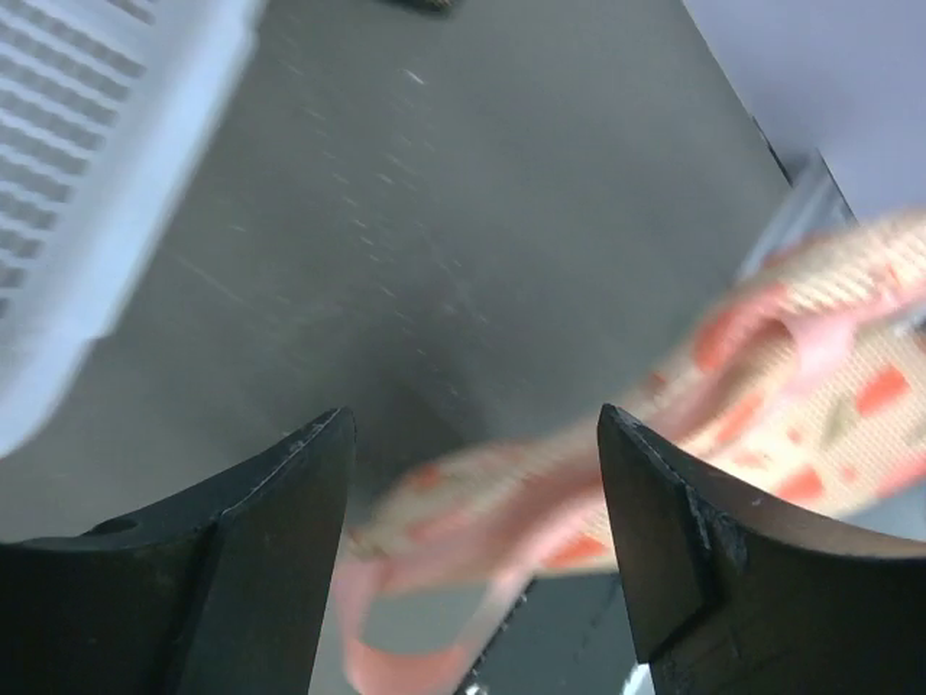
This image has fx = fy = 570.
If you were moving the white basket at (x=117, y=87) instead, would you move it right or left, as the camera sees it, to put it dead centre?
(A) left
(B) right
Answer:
B
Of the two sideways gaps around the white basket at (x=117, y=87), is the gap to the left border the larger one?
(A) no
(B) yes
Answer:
A
